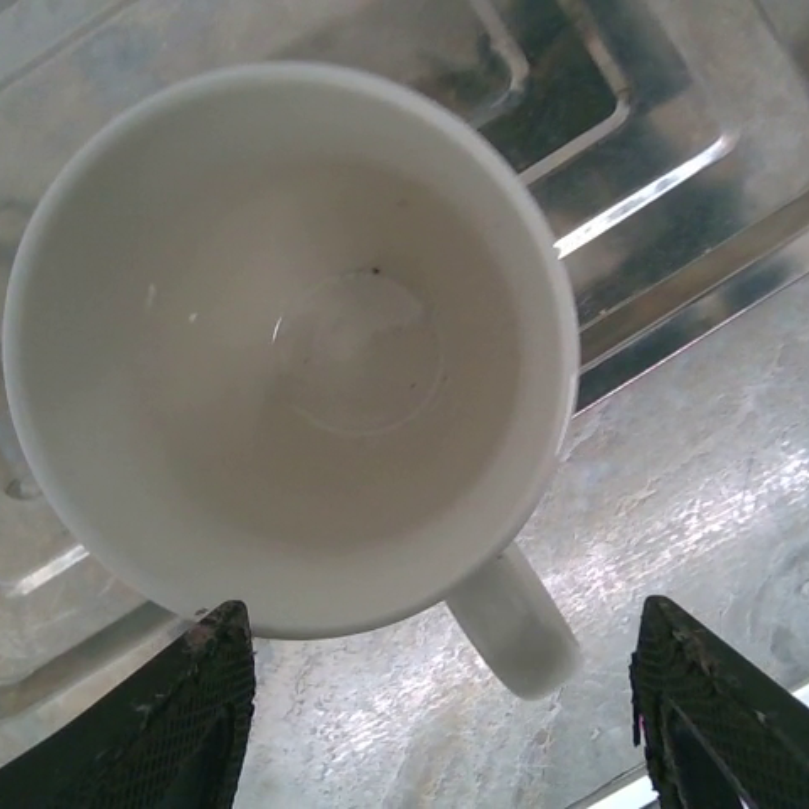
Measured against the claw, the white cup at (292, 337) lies left.
